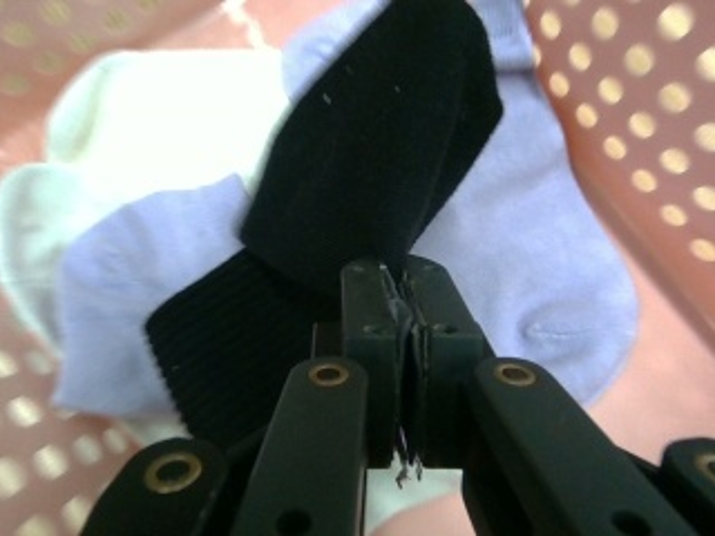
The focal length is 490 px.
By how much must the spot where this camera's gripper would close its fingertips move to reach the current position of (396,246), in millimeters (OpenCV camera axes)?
(3, -12, 11)

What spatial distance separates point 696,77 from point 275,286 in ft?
0.417

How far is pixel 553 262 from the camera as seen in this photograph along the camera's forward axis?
178 millimetres

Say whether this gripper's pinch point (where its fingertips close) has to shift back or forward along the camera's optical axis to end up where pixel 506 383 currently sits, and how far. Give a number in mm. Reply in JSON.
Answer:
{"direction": "back", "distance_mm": 43}

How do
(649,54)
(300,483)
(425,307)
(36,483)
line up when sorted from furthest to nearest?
(649,54)
(36,483)
(425,307)
(300,483)

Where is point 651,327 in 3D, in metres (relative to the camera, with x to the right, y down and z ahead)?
(0.107, 0.022, 0.178)

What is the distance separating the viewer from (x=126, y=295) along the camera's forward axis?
0.526ft

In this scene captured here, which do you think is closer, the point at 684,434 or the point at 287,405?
the point at 287,405

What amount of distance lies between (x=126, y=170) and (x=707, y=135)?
0.194m

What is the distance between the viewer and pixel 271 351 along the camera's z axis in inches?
4.97

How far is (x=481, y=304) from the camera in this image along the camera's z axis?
17.4cm

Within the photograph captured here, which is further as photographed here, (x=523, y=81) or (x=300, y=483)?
(x=523, y=81)

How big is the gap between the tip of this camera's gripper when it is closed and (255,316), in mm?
39

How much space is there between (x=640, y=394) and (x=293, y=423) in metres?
0.158

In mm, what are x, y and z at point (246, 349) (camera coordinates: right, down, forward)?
(-29, 21, 126)

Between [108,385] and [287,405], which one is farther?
[108,385]

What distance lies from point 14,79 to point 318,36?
0.116 m

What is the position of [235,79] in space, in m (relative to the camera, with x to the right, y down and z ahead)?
(-0.050, -0.077, 0.196)

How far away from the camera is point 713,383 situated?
0.174 metres

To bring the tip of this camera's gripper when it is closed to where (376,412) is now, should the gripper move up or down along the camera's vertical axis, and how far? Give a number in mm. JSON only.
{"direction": "down", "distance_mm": 17}

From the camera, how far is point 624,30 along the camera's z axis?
14.0 centimetres

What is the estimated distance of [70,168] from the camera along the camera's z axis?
178mm

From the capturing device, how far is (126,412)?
5.68 inches

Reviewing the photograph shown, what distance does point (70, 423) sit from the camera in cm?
13.7

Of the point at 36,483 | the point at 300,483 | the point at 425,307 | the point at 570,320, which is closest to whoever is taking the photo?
the point at 300,483

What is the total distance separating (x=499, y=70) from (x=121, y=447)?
0.601ft

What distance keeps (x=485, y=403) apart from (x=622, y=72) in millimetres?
130
